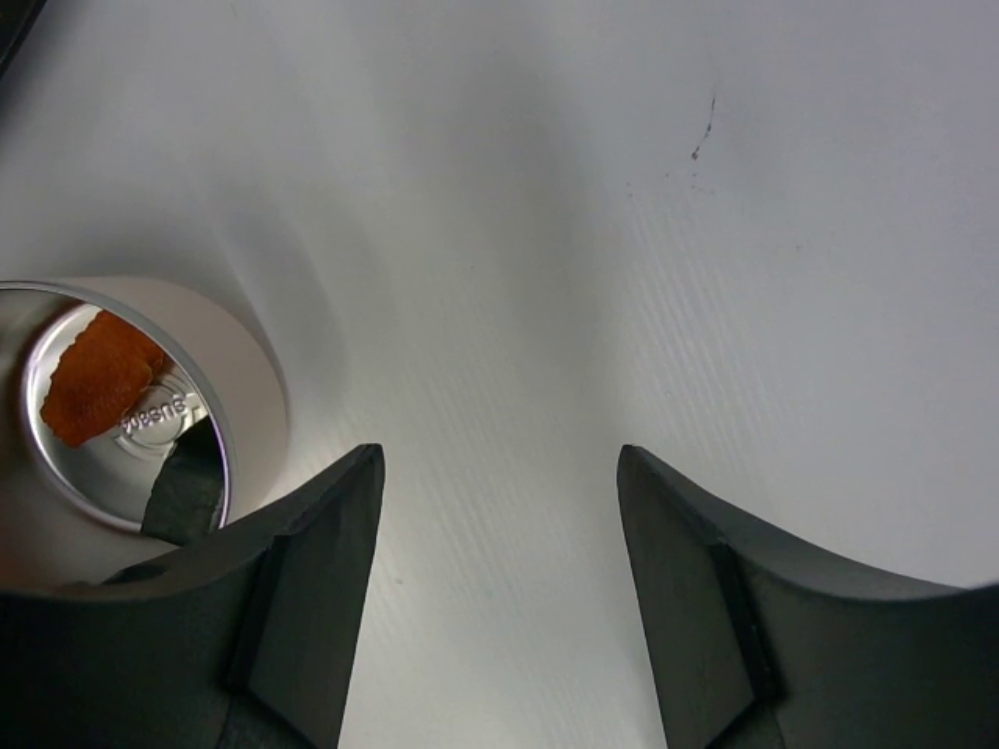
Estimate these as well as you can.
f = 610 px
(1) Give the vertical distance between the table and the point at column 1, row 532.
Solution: It's 39mm up.
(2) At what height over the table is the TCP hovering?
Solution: The drop is 103mm.
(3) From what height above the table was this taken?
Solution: It's 245mm up.
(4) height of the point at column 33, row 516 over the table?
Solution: Its height is 26mm.
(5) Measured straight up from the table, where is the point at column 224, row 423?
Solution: It's 62mm up.
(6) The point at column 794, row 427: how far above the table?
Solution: Its height is 0mm.
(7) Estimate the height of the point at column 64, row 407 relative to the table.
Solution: It's 17mm up.
